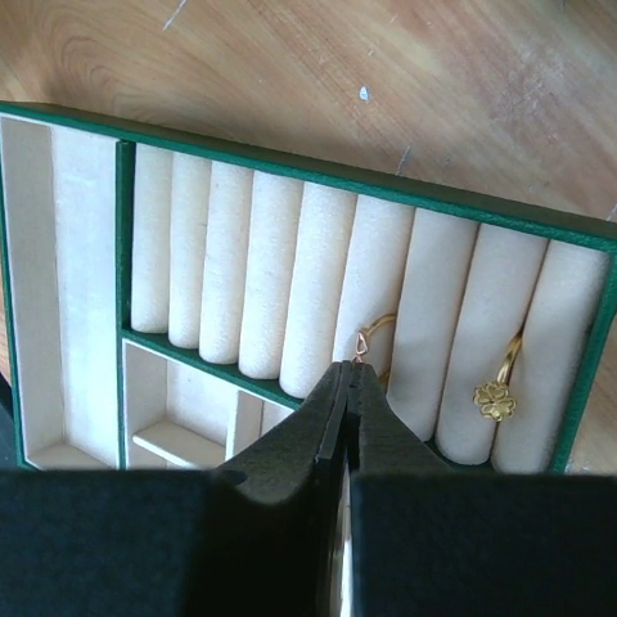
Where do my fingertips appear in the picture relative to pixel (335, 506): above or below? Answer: Above
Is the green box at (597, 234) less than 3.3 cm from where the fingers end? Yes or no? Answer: No
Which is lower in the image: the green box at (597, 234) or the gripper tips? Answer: The gripper tips
